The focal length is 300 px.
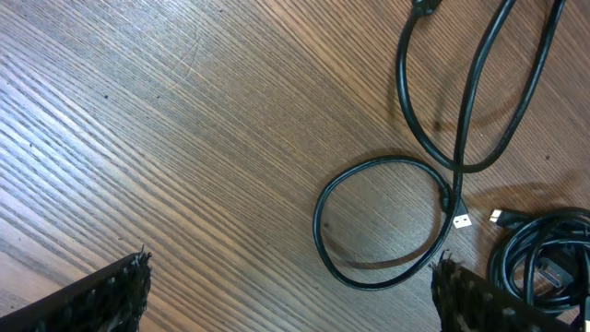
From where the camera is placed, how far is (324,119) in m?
0.21

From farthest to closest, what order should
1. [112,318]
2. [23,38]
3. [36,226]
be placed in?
1. [36,226]
2. [23,38]
3. [112,318]

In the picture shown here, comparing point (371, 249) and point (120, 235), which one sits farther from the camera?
point (371, 249)

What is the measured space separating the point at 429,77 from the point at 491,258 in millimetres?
166

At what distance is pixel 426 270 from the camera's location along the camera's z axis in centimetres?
25.3

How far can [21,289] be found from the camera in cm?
21.9

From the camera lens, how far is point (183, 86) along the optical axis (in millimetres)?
192

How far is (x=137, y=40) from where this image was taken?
18.1 centimetres

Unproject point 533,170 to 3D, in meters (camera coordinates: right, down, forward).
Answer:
(0.190, 0.003, 0.236)

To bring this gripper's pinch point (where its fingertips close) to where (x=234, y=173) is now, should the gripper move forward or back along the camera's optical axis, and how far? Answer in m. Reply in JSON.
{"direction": "forward", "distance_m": 0.116}

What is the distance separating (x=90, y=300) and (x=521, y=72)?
27.4 centimetres

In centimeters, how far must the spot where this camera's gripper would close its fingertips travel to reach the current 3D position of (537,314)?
6.2

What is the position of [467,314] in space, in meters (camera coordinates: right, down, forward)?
(0.046, 0.040, 0.079)

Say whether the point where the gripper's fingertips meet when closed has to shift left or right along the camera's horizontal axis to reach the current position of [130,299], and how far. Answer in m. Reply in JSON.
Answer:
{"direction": "left", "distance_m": 0.046}

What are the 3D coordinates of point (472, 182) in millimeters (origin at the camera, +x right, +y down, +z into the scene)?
(139, 12, 234)

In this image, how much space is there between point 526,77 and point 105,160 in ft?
0.99

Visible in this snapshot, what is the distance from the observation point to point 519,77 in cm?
21.4

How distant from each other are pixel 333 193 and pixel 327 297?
0.09 metres

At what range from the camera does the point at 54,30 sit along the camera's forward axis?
175mm

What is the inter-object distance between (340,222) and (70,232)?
0.20 metres

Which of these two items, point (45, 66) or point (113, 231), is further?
point (113, 231)

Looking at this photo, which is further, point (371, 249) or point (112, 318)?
point (371, 249)

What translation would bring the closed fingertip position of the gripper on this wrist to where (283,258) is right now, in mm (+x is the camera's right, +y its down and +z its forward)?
(-8, 38, 139)

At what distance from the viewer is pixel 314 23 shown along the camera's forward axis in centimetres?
19.0

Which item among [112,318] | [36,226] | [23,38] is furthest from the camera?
[36,226]

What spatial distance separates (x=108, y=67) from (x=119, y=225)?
0.355 feet

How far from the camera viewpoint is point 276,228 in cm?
22.7
